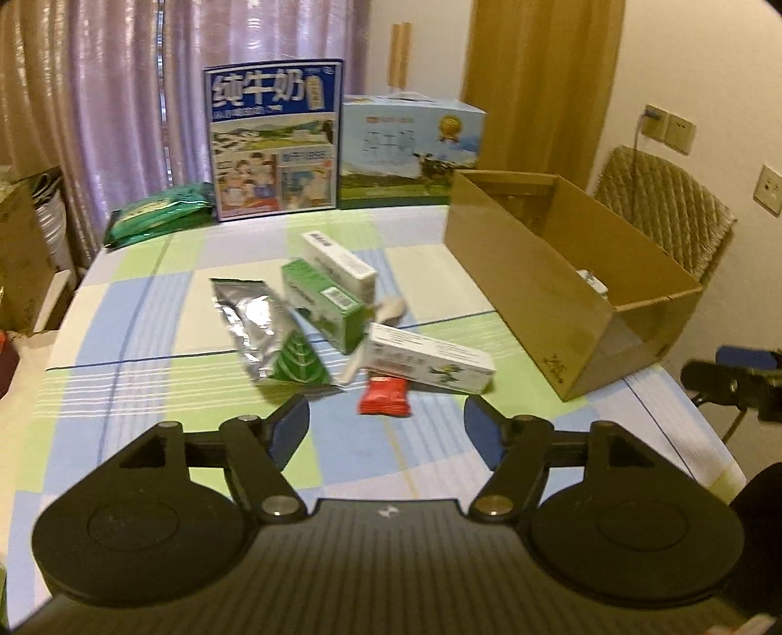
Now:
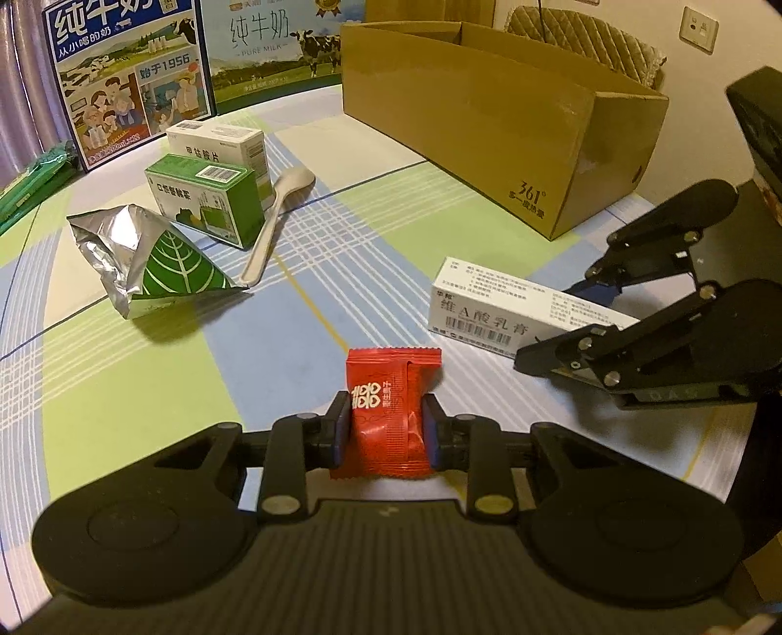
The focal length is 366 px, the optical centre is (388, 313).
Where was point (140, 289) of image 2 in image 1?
[271, 371]
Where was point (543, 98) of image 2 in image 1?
[581, 300]
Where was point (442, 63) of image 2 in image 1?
[521, 243]
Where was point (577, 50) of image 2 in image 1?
[660, 201]
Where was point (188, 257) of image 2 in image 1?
[307, 354]
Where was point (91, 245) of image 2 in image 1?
[227, 309]
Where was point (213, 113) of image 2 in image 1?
[337, 206]
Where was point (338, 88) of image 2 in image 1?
[444, 213]
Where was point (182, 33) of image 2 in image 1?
[323, 132]
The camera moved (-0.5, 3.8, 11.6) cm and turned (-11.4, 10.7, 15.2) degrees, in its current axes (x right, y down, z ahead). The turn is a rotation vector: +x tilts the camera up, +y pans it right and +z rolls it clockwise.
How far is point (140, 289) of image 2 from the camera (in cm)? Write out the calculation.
Match in image 1: (271, 371)
Lens distortion: too large to triangulate
Depth by eye ≈ 18.1 cm
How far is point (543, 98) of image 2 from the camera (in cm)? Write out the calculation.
Match in image 1: (581, 300)
Lens distortion: too large to triangulate
Depth by eye ≈ 20.8 cm
